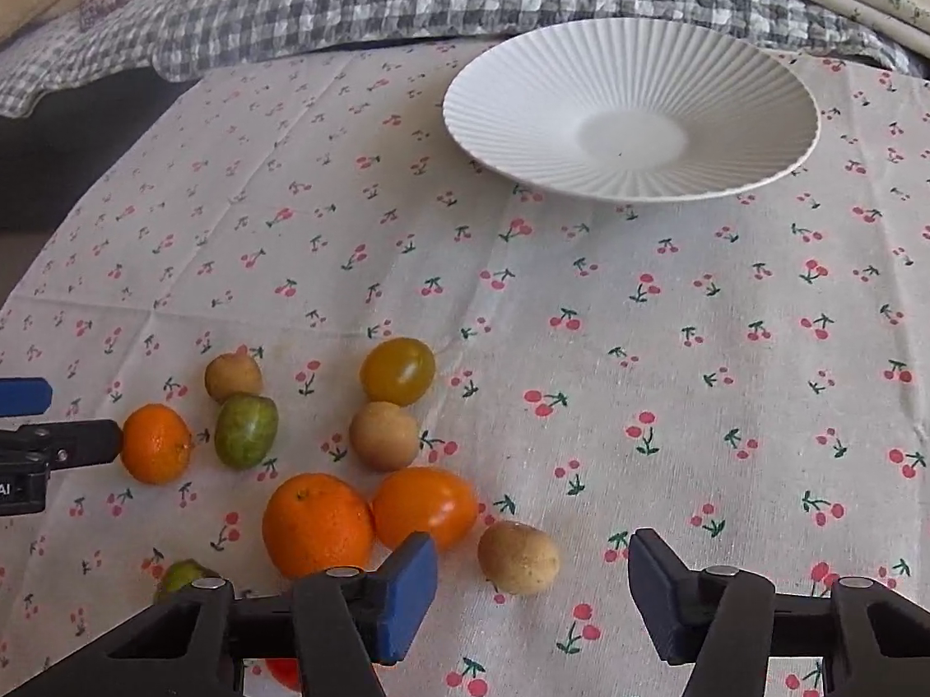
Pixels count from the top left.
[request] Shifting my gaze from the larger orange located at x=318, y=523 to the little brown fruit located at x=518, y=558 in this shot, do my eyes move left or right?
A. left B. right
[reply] B. right
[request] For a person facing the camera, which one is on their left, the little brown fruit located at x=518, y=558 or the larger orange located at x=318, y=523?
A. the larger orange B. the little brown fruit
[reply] B. the little brown fruit
